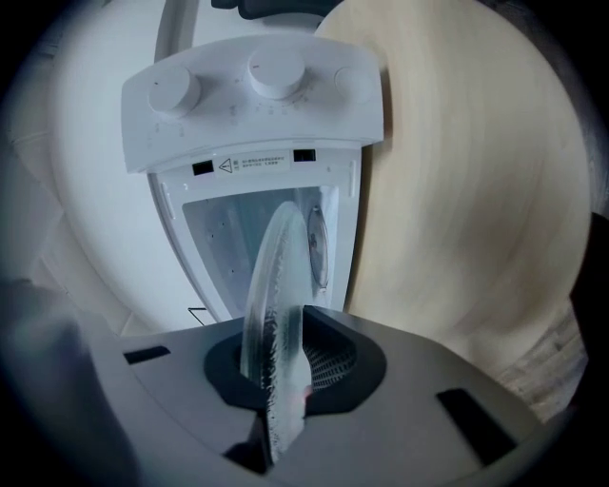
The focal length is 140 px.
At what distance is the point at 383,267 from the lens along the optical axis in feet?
0.54

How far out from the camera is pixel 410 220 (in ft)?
0.39

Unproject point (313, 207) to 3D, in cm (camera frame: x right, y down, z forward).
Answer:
(1.8, -6.6, 29.0)

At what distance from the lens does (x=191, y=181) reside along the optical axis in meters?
0.12

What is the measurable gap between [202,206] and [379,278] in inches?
10.21

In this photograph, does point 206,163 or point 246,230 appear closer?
point 206,163

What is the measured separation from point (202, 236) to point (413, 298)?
259 millimetres

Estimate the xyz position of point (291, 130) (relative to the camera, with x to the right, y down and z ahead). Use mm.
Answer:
(-11, -87, 98)

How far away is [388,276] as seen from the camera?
0.16 meters

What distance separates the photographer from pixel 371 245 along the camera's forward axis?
0.18 metres

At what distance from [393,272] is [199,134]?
23.0 cm

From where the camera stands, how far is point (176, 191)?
11.8 centimetres

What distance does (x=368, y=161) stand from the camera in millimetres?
157

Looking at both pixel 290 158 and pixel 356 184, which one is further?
pixel 356 184

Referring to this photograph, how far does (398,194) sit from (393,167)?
0.03 meters

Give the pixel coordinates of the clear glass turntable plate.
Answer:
(277, 286)

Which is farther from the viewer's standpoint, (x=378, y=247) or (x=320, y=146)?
(x=378, y=247)

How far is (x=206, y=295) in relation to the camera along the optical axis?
0.610 ft
